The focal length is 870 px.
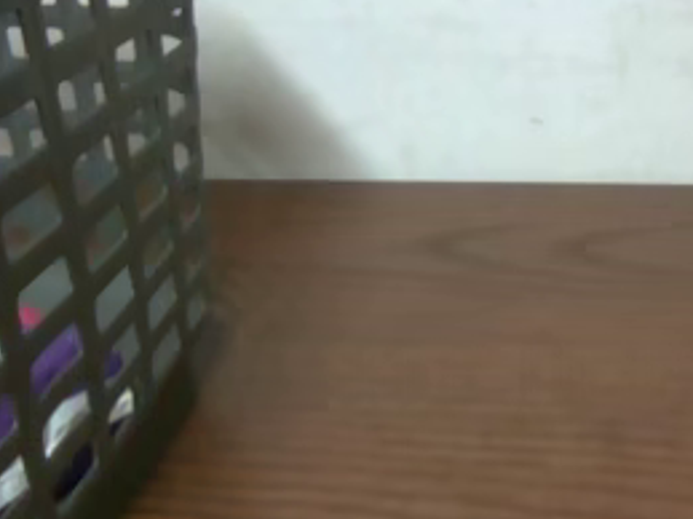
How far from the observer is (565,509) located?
1.058 ft

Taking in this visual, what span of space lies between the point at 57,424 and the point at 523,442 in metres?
0.180

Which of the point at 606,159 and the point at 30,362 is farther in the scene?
the point at 606,159

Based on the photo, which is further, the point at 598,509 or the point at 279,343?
the point at 279,343

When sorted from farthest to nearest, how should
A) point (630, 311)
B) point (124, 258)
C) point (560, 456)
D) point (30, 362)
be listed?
point (630, 311), point (560, 456), point (124, 258), point (30, 362)

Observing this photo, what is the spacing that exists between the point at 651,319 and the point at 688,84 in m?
0.194

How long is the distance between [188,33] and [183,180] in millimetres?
56

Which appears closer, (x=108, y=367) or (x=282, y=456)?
(x=108, y=367)

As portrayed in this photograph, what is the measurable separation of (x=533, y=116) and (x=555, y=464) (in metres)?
0.288

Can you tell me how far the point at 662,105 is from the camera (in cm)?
55.0

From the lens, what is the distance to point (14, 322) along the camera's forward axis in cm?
24.9

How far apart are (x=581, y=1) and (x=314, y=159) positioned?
0.204 metres

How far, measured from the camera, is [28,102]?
0.825ft

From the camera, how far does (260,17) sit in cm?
56.8

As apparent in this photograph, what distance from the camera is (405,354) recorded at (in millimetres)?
422

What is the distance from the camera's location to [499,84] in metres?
0.562

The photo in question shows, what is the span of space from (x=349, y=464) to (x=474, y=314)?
0.123m

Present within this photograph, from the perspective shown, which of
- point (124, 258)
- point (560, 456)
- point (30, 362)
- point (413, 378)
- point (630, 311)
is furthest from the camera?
point (630, 311)

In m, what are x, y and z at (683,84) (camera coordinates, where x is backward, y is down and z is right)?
(-0.542, -0.114, 0.218)

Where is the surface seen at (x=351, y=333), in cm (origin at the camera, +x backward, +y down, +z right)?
(-44.3, 3.7, 0.4)

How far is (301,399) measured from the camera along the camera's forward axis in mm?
400

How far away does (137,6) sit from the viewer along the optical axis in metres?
0.308

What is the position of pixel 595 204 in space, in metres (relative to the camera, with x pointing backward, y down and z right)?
(-0.548, -0.036, 0.161)
